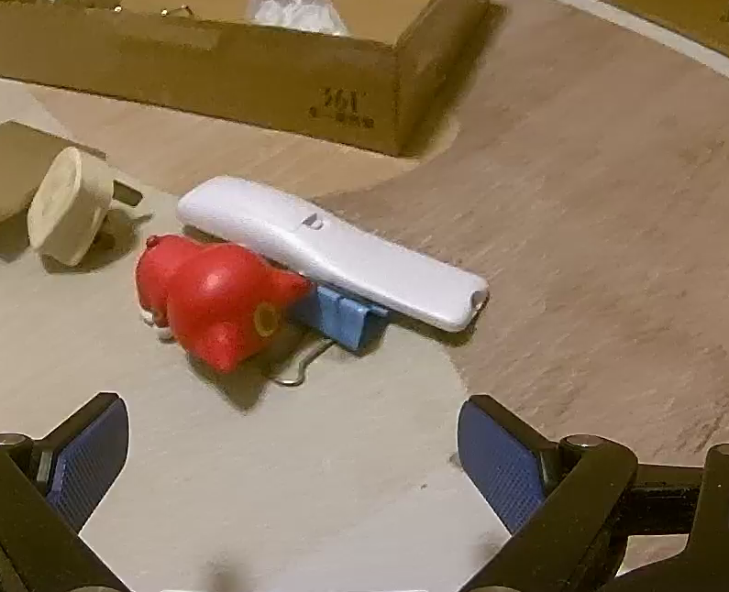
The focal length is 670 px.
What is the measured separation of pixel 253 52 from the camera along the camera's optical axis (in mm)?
338

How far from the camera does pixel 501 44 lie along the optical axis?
44.2 centimetres

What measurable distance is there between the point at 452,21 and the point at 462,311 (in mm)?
209

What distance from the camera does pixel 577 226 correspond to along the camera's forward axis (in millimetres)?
318

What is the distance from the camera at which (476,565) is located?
0.691ft

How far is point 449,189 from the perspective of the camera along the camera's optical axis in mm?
339

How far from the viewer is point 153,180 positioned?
0.347 meters

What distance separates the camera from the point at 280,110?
1.186 feet

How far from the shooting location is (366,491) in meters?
0.231

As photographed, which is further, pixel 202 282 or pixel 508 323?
pixel 508 323

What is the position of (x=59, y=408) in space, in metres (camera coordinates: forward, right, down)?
(0.252, -0.120, 0.046)

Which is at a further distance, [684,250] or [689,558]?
[684,250]

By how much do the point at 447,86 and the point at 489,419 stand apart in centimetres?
32.7

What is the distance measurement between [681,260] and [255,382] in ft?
0.663

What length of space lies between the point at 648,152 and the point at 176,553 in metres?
0.312

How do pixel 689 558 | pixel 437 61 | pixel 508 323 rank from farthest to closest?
pixel 437 61, pixel 508 323, pixel 689 558

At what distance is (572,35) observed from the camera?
1.478 feet

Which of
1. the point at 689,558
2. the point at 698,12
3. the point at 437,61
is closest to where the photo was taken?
the point at 689,558

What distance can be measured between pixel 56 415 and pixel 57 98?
0.254m

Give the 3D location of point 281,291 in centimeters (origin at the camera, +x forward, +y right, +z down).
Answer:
(25.4, -3.1, -0.1)

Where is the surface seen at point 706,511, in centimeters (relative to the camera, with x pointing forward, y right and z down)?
(7.4, 4.2, 2.7)

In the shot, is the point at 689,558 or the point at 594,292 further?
the point at 594,292

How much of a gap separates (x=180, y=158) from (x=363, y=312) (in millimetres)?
162
